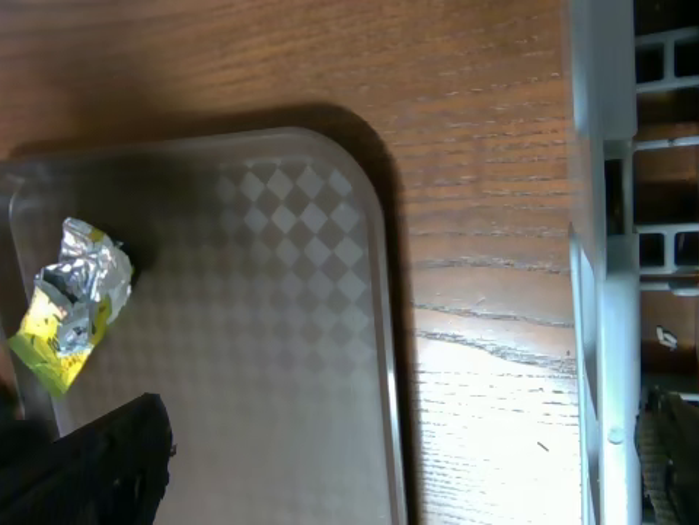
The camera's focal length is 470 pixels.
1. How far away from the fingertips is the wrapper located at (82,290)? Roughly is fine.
0.26 meters
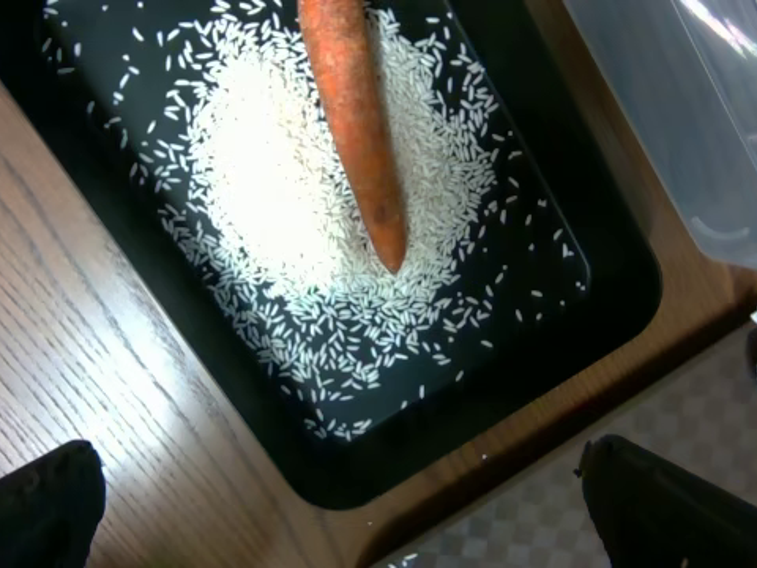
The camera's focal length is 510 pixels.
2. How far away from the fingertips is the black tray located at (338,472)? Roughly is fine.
0.17 meters
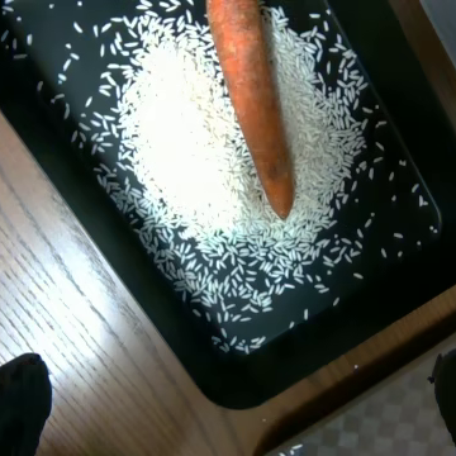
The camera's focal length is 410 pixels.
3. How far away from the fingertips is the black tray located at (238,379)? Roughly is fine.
0.17 meters
